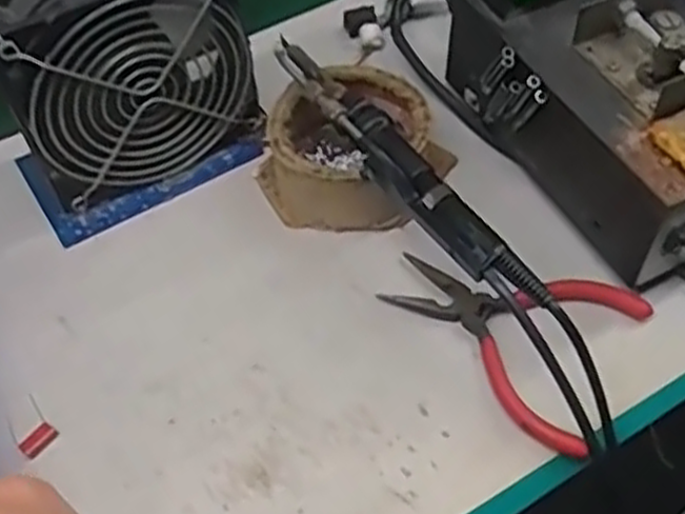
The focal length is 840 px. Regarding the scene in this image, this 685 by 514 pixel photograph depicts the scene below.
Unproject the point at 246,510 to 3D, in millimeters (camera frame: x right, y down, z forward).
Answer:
(-41, 109, 363)

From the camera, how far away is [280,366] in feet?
1.309

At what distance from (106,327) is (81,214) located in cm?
6.9

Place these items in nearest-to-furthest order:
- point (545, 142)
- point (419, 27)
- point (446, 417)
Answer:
point (446, 417) → point (545, 142) → point (419, 27)

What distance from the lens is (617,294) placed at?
0.402 m

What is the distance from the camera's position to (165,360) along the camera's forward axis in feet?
1.323

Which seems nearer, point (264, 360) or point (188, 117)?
point (264, 360)

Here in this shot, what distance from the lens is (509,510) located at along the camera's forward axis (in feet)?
1.186

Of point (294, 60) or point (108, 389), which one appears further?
point (294, 60)

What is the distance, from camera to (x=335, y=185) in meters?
0.419

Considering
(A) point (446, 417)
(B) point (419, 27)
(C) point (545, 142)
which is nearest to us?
(A) point (446, 417)

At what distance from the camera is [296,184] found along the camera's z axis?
43.0 centimetres

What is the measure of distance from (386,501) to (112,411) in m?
0.133

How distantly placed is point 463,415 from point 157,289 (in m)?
0.165

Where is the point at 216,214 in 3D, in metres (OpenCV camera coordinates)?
(-0.068, -0.023, 0.451)

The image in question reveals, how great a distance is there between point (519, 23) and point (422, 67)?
0.091 m

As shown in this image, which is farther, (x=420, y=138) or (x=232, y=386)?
(x=420, y=138)

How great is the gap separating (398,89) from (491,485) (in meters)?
0.214

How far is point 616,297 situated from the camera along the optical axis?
1.320 ft

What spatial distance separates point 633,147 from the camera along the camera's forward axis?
0.380 m

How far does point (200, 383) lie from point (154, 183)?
0.407 feet

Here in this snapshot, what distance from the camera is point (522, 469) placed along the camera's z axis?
0.367 metres

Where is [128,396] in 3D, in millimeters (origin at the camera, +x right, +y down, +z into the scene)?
(-99, 65, 394)
